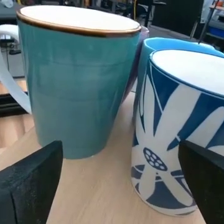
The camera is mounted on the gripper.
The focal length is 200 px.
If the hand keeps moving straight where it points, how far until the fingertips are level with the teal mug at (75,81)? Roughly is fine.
Approx. 5 centimetres.
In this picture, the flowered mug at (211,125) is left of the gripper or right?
Right.
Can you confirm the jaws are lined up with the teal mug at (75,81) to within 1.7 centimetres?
No.
